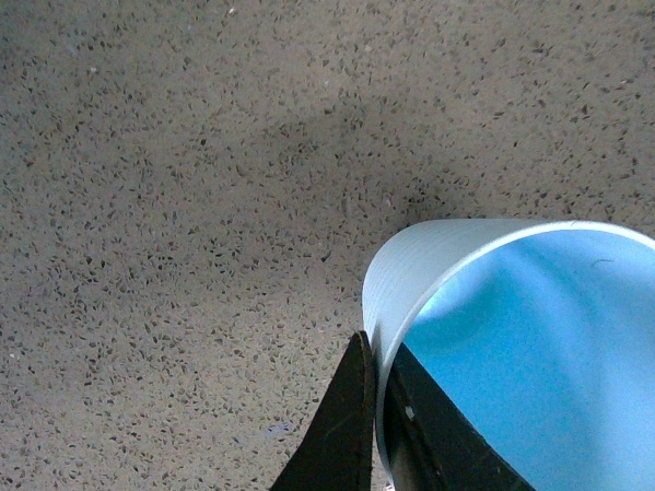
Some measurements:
point (79, 115) depth: 19.2 cm.
closest to lens, point (529, 389) or point (90, 234): Point (529, 389).
point (433, 442) distance from viewpoint: 6.5 cm.
spatial distance point (529, 389) to point (253, 136): 14.4 cm.
distance from point (433, 442) to point (90, 234): 17.4 cm.
